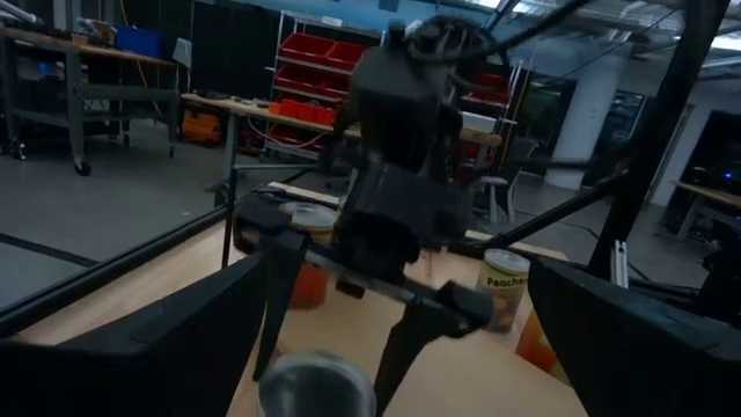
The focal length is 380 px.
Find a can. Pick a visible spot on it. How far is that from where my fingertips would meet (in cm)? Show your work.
Where the fingertips would meet: pixel (407, 277), depth ≈ 11.0 cm
Can: pixel (505, 266), depth ≈ 50.9 cm
Forward = object depth − fingertip depth = 50.9 − 11.0 = 39.9 cm
Right of the fingertips ≈ 17.0 cm
Down from the fingertips ≈ 5.6 cm
Straight-line distance = √(forward² + right² + down²) = √(39.9² + 17.0² + 5.6²) = 43.7 cm
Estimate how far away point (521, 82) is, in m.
4.62
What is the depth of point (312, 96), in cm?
365.8
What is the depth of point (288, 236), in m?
0.23
